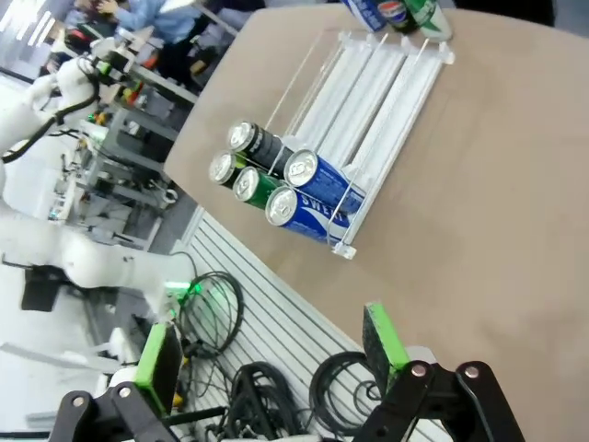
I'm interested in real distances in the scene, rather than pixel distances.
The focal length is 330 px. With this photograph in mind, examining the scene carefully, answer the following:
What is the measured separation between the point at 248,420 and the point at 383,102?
72.3 centimetres

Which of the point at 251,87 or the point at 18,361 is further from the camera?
the point at 18,361

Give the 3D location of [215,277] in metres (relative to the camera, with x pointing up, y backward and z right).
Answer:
(-0.134, -0.893, -0.217)

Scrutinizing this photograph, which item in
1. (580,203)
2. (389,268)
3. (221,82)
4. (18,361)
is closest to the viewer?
(580,203)

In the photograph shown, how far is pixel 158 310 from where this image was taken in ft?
3.046

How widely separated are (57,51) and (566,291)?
14.540 feet

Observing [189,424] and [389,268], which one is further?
[189,424]

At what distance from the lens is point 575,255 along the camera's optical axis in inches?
11.89

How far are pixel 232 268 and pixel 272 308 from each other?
0.180 metres

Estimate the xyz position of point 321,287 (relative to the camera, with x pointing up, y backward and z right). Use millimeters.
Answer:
(-94, -525, 42)

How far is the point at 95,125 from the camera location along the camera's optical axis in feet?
6.892

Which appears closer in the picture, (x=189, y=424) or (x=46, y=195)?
(x=189, y=424)

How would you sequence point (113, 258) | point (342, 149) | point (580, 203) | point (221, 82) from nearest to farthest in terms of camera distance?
1. point (580, 203)
2. point (342, 149)
3. point (113, 258)
4. point (221, 82)

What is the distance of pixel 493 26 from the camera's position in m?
0.421

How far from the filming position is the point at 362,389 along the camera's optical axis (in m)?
0.569

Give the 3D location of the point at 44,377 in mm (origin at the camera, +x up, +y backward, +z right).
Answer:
(-1338, -2193, -2257)

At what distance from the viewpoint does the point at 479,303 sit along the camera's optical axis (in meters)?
0.371

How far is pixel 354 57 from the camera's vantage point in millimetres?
590

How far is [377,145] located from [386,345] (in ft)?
1.476

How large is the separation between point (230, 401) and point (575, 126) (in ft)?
2.896

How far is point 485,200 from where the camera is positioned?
394 mm

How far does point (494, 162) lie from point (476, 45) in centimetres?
22.0

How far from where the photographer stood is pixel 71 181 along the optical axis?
2199 mm
